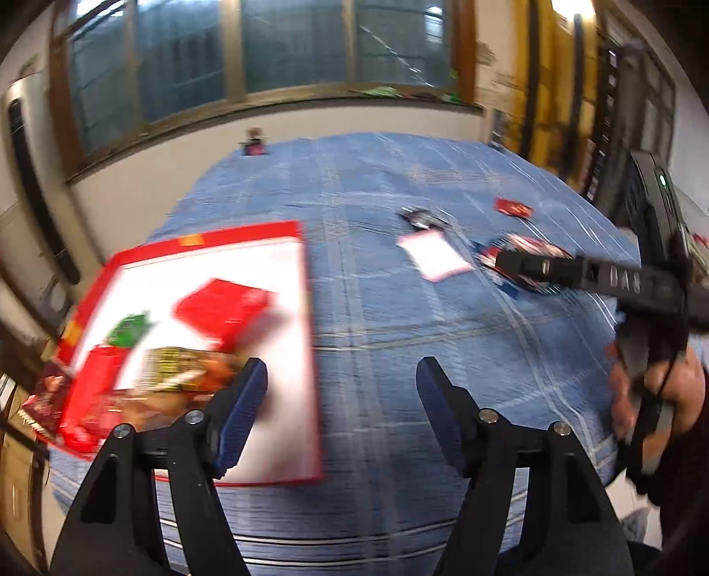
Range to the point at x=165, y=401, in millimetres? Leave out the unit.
125
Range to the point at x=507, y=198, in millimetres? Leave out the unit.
412
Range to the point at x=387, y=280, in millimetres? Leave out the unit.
267
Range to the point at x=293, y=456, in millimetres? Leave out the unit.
143
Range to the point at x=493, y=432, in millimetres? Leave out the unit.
64
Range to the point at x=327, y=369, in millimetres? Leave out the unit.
195
